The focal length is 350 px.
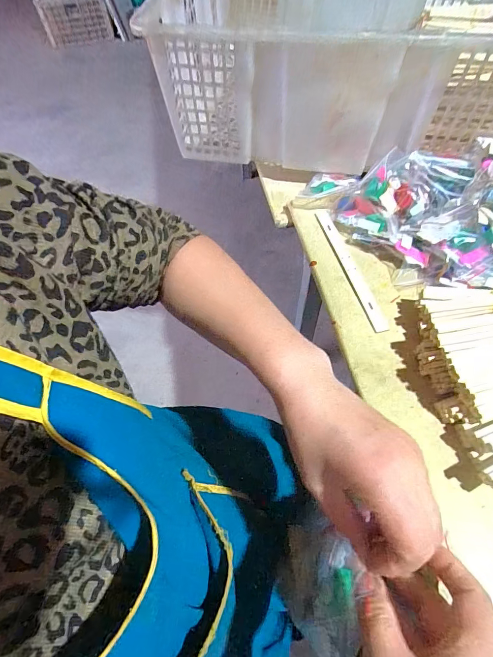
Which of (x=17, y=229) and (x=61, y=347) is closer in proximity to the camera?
(x=17, y=229)

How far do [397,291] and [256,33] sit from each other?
0.320 m

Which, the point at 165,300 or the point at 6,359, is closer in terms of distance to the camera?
the point at 6,359

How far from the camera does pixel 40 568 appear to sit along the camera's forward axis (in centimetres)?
18.2

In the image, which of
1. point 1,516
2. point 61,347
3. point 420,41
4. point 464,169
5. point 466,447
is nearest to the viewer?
point 1,516

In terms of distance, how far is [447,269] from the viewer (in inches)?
15.96

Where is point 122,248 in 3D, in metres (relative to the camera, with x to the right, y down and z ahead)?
(-0.098, -0.061, 0.278)

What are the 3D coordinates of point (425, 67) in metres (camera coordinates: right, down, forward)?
(0.194, -0.282, 0.405)

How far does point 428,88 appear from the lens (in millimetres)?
424

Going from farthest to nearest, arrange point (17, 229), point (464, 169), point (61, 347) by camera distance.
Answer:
point (464, 169) → point (61, 347) → point (17, 229)

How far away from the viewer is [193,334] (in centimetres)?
125.9

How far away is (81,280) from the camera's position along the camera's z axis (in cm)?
26.3

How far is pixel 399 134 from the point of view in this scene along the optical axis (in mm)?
477

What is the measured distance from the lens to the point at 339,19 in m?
0.690

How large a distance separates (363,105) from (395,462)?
44.1 centimetres

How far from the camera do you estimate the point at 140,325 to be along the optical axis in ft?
4.199

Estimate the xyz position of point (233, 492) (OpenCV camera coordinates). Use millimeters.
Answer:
(-15, 187, 389)

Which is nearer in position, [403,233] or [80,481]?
[80,481]

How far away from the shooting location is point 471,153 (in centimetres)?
46.9

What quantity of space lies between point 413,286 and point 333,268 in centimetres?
9.2

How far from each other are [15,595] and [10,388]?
4.08 inches

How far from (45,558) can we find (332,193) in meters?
0.491

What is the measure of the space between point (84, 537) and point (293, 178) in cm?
52.4
